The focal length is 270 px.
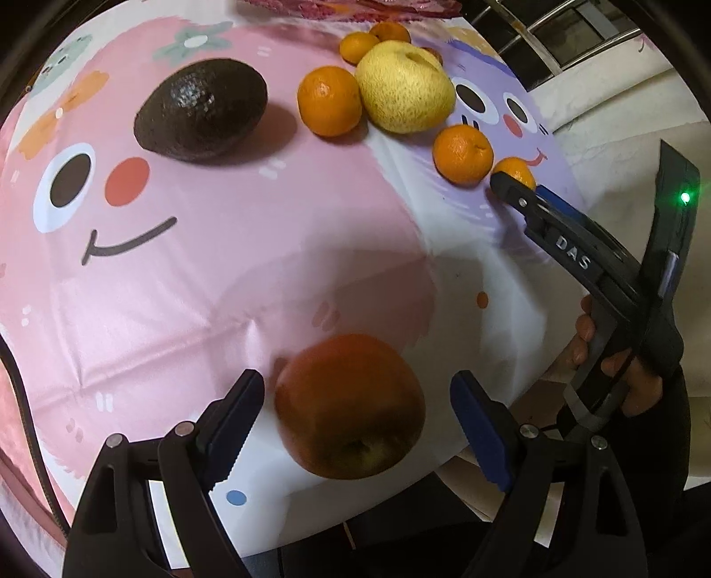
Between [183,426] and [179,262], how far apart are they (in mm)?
88

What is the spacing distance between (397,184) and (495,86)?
0.854 ft

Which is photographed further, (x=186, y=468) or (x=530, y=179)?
(x=530, y=179)

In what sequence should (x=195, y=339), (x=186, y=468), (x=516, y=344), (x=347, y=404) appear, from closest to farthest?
(x=186, y=468)
(x=347, y=404)
(x=195, y=339)
(x=516, y=344)

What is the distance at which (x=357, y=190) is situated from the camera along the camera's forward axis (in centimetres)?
15.8

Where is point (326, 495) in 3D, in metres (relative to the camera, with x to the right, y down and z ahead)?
(-0.018, 0.122, 0.141)

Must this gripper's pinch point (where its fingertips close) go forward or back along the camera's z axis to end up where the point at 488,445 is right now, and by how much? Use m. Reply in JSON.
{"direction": "back", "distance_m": 0.057}

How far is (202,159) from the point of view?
12.7 centimetres

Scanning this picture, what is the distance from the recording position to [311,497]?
138 millimetres

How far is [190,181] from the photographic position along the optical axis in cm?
12.5

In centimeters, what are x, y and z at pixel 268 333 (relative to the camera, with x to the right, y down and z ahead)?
(-4.4, 1.6, 13.7)

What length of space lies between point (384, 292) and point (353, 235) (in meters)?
0.038

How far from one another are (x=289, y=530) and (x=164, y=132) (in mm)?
242

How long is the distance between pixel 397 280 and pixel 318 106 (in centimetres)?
11.2

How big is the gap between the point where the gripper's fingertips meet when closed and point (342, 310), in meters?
0.037

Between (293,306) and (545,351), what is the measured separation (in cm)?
23.8

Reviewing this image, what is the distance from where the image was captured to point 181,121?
8.8cm

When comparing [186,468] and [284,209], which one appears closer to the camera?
[186,468]

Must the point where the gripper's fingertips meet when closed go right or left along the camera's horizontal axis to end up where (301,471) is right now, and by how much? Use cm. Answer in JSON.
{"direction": "left", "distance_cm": 3.1}

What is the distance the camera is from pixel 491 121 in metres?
0.215

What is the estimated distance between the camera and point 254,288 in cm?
13.6

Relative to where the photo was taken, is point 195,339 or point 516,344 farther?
point 516,344

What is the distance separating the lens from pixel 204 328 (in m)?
0.126

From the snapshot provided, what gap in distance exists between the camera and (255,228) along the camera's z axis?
137 millimetres

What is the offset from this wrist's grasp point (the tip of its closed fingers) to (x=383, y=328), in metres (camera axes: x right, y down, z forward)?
(0.017, -0.019, 0.028)

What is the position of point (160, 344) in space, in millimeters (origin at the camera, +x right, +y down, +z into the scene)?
(-102, 22, 116)

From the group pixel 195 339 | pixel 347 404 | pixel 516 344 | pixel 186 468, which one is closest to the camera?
pixel 186 468
